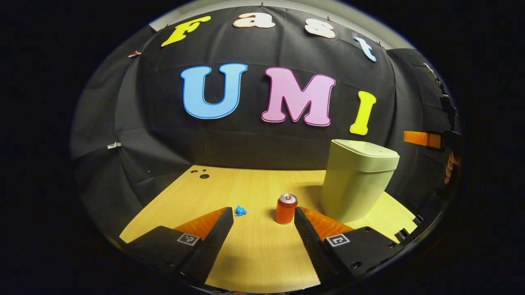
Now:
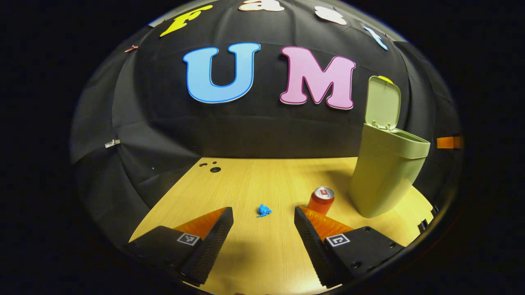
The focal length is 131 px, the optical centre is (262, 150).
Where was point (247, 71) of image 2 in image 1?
[234, 91]
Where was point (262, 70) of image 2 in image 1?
[248, 91]
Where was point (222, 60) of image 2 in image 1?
[214, 79]
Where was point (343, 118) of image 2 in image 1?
[320, 134]
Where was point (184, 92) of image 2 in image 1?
[181, 106]
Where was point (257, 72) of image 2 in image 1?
[243, 91]
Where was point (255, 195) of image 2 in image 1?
[236, 200]
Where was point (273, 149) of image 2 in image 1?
[255, 161]
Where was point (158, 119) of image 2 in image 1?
[157, 128]
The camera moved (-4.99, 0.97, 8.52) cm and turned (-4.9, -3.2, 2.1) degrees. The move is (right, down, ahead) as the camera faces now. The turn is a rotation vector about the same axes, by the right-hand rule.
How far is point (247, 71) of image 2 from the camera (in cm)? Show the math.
Same point in image 1: (234, 91)
Lens distortion: too large to triangulate
Depth ≈ 43.1 cm
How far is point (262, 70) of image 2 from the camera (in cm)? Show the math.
Same point in image 1: (248, 91)
Lens distortion: too large to triangulate
Depth ≈ 43.5 cm
